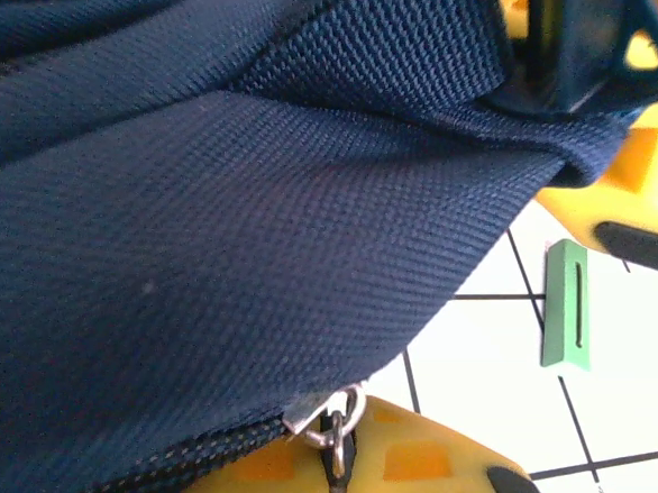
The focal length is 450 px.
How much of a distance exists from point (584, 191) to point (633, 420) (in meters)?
0.263

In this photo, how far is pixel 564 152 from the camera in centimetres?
6.1

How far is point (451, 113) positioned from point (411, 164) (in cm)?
1.2

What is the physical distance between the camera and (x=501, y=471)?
62 millimetres

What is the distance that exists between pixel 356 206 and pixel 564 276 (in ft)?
0.892

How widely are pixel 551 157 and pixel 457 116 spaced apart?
1.4cm

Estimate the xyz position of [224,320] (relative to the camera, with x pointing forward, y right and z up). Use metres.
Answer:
(0.044, -0.010, -0.007)

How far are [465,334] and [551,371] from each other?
57mm

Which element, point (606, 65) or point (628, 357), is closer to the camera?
point (606, 65)

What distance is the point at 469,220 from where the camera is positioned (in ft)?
0.178

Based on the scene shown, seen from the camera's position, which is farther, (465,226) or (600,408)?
(600,408)

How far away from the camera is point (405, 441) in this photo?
0.071m

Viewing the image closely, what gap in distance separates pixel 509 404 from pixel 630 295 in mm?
146

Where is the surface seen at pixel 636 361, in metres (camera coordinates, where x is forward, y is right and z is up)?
(0.284, 0.199, -0.074)

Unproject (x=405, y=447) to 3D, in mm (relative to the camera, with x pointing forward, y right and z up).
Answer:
(71, 12, -32)

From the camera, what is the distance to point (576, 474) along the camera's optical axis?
232 mm

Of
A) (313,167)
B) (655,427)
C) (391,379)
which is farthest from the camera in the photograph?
(655,427)

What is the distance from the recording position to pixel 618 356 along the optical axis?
28.1 cm

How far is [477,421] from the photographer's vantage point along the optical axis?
23.0cm

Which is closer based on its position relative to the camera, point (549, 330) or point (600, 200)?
point (600, 200)

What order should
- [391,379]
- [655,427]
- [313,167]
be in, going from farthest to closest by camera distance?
[655,427], [391,379], [313,167]

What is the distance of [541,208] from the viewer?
1.077 ft

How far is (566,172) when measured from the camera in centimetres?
6.5
